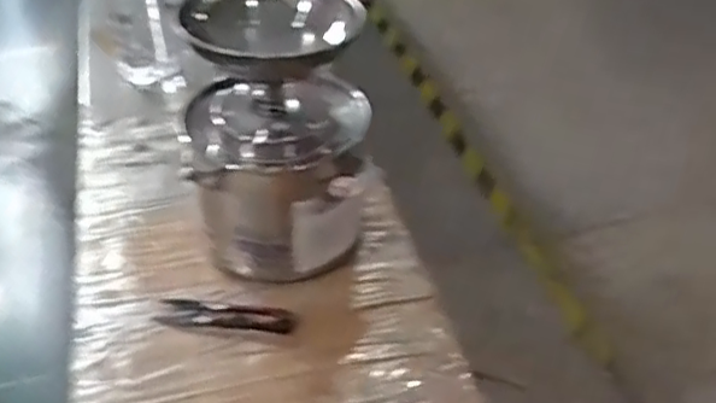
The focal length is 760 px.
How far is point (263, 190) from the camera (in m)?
0.526
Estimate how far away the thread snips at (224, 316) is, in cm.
55.6
